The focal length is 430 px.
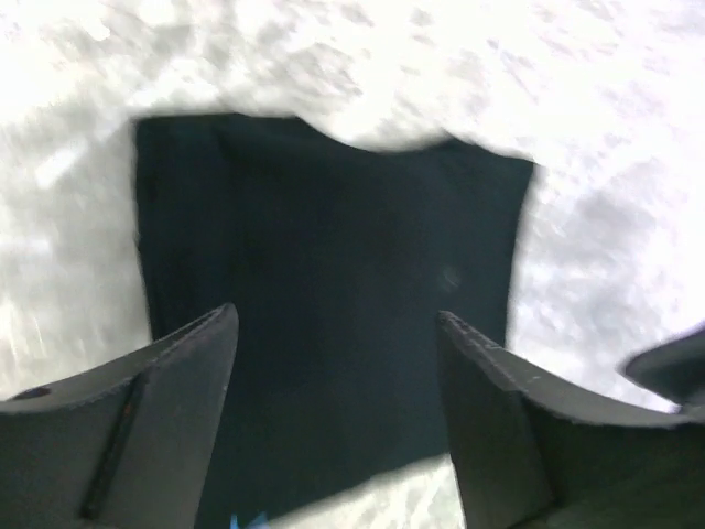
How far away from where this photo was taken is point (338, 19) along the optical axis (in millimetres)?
227

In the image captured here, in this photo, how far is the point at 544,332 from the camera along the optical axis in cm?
43.3

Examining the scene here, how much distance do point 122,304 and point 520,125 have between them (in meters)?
0.30

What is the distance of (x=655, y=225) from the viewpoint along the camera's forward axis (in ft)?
1.69

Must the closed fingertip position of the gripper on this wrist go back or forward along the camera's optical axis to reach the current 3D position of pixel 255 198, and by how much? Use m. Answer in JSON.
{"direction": "forward", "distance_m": 0.063}

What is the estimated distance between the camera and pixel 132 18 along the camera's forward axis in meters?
0.18

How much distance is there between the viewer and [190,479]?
0.11 meters

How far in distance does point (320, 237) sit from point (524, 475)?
17.8 cm

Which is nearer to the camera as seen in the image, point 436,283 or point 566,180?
point 436,283

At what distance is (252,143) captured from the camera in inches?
8.07

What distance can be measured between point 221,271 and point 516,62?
25.6 cm

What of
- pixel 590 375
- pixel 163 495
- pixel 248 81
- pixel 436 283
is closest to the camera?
pixel 163 495

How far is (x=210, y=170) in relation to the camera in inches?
7.85

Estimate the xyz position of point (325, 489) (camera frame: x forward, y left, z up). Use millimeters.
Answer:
(300, 18, -156)

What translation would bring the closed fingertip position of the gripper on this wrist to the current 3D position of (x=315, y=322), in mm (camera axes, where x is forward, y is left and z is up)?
(104, 15, -15)

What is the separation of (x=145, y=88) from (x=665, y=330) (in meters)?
0.73

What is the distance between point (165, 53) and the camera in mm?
187

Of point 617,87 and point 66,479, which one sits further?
point 617,87

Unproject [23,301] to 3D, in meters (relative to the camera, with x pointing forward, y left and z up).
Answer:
(0.181, 0.139, -0.014)

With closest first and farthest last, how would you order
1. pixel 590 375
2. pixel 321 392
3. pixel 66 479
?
pixel 66 479, pixel 321 392, pixel 590 375

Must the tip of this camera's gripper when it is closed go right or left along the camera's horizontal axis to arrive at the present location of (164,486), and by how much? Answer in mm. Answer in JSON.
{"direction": "left", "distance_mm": 36}

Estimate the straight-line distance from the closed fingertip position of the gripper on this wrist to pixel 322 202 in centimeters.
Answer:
9.5

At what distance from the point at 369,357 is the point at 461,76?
19.5 centimetres

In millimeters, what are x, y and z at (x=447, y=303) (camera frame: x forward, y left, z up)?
(308, -69, -26)

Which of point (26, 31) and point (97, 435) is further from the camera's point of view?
point (26, 31)

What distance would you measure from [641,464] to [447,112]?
10.67 inches

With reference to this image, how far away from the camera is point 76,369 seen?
200 mm
